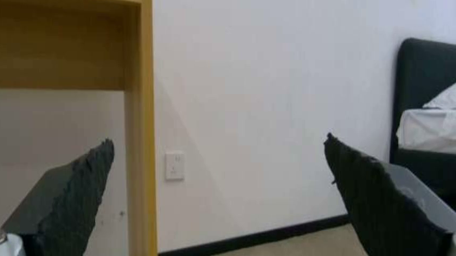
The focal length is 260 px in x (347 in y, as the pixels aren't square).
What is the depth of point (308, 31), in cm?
130.4
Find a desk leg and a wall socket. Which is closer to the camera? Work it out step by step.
Desk leg: at (144, 172), depth ~ 61.4 cm
Wall socket: at (174, 165), depth ~ 112.5 cm
Depths: 61.4 < 112.5
Answer: desk leg
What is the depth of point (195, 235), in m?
1.18
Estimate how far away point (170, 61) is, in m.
1.08
